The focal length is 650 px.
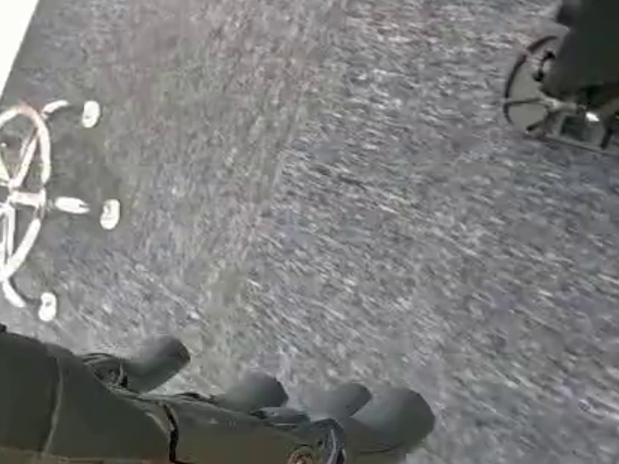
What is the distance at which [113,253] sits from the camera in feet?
3.237

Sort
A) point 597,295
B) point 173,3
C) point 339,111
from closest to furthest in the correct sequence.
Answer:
point 597,295 < point 339,111 < point 173,3

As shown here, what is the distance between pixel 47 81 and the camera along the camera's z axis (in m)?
1.215

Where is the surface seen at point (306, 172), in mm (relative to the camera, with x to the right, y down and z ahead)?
(-6, -73, 795)

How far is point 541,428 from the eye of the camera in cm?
57.7

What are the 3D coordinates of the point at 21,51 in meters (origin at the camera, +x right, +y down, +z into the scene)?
(-0.601, -0.377, 1.301)

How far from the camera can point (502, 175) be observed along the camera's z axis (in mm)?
643

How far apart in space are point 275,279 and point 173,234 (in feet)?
0.676

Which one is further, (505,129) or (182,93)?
(182,93)

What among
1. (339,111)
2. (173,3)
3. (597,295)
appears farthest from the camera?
(173,3)

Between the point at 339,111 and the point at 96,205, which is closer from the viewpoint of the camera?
the point at 339,111

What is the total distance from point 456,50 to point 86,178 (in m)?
0.659

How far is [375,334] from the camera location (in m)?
0.693

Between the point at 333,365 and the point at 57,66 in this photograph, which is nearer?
the point at 333,365

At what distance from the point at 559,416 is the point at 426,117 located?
1.068ft

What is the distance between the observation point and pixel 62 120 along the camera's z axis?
3.770 feet

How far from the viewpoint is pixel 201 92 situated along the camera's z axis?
3.086ft

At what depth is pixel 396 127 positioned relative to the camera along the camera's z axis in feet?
2.390

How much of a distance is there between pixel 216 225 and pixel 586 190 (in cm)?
46.4

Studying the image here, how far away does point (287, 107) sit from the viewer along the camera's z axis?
835mm

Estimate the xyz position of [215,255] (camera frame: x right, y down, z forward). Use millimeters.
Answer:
(-127, 31, 859)

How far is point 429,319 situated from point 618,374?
0.575 feet

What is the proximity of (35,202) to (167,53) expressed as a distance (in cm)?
36.0
